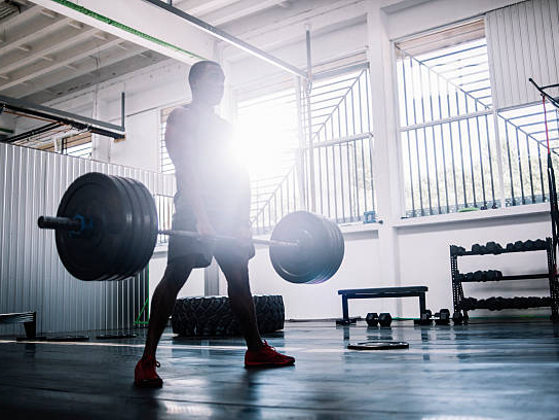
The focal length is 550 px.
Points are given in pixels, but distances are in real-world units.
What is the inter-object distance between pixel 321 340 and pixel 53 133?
23.2ft

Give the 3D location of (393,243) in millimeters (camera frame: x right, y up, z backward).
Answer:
(1230, -362, -5952)

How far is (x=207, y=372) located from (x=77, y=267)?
622 millimetres

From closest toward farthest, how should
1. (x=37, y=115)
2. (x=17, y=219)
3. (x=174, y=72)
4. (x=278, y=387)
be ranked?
(x=278, y=387) → (x=17, y=219) → (x=37, y=115) → (x=174, y=72)

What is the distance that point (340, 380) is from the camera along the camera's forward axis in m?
1.69

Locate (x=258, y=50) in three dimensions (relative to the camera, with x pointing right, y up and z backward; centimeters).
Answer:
(-22, 169, -588)

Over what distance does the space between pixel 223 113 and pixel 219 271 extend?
2.09 m

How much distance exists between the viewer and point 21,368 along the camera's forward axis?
239 cm

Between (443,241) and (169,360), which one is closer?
(169,360)

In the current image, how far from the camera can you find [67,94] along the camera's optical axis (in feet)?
29.7

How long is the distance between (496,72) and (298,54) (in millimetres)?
2473

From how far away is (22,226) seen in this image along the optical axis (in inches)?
209

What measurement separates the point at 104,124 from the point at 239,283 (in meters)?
5.46

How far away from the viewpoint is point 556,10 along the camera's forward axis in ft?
17.6

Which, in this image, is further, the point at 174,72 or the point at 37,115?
the point at 174,72

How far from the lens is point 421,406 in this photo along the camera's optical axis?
1215mm

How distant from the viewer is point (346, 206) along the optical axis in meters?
6.55

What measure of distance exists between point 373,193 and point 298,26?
2.23 metres

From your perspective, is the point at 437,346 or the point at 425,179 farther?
the point at 425,179

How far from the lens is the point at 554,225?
4460 millimetres

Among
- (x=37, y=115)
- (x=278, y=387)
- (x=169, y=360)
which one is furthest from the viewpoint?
(x=37, y=115)

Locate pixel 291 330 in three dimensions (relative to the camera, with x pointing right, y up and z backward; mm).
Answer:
(101, -1026, -4675)

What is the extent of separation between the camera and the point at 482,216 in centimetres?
545
